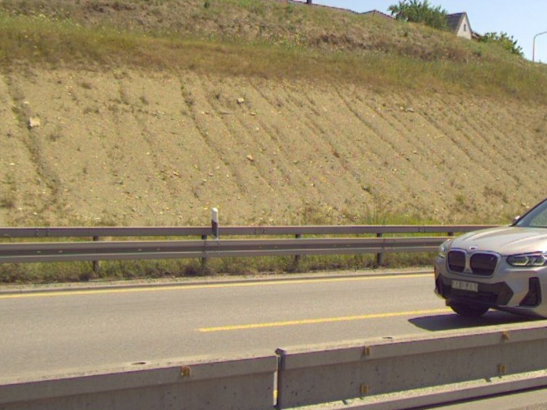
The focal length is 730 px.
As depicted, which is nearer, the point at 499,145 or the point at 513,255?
the point at 513,255

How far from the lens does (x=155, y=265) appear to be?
1293 centimetres

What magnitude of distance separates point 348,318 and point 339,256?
6313 mm

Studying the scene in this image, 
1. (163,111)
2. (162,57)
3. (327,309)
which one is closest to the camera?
(327,309)

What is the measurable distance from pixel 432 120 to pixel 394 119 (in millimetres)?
2133

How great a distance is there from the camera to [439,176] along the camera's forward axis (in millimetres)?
23550

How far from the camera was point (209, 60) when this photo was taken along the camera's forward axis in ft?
83.3

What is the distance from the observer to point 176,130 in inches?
821

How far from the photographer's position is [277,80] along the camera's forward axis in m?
26.1

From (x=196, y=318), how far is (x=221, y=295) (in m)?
1.80

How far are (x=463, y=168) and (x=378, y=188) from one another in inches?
180

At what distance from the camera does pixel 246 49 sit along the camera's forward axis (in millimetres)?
27466

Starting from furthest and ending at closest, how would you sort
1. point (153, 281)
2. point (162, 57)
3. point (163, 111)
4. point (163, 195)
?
1. point (162, 57)
2. point (163, 111)
3. point (163, 195)
4. point (153, 281)

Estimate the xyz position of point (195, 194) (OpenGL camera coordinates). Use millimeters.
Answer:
(-1970, 259, -18582)

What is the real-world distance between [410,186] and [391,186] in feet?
2.28

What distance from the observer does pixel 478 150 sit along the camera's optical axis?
26558 millimetres

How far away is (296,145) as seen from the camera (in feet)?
73.1

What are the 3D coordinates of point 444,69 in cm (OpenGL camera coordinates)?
(777, 591, -3273)

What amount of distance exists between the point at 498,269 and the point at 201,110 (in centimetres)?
1470

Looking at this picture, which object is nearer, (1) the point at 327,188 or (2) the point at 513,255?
(2) the point at 513,255

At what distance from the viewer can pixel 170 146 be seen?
20.1 metres

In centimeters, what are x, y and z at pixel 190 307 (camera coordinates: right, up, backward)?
(-106, -126, -934)

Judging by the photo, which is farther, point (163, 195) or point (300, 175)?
point (300, 175)
